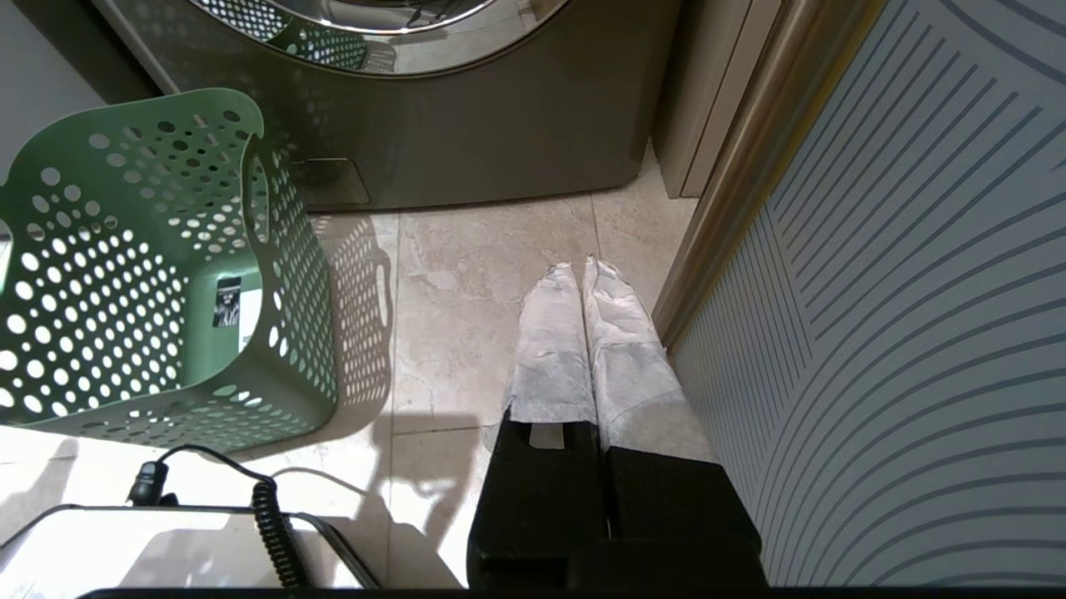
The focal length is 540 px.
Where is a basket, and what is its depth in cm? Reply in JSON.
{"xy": [126, 275], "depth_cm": 71.3}
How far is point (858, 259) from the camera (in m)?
0.290
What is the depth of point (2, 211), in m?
0.566
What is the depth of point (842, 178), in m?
0.295
